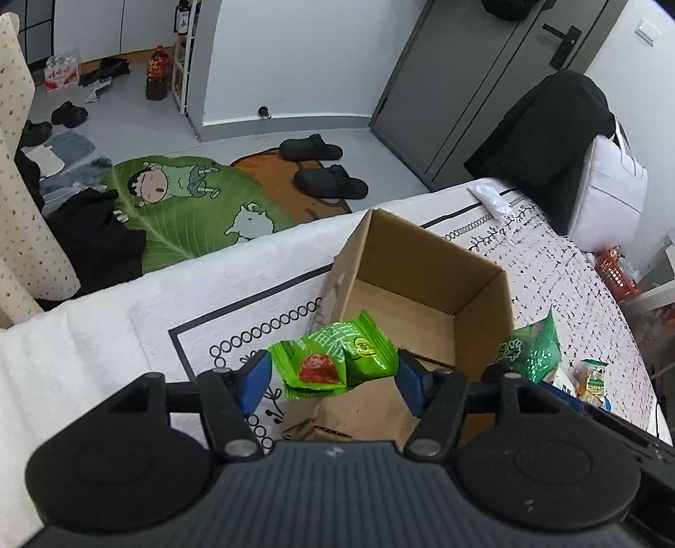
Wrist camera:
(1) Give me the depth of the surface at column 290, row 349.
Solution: Maybe 14.4 centimeters.
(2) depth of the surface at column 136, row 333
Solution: Looks like 23.6 centimeters.
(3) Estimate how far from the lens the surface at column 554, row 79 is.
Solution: The camera is 49.9 centimeters from the surface at column 554, row 79.
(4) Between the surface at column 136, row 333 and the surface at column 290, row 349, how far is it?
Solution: About 17.9 centimeters apart.
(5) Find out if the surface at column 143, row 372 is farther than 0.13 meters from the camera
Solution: Yep.
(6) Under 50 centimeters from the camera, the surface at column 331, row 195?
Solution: Nope.
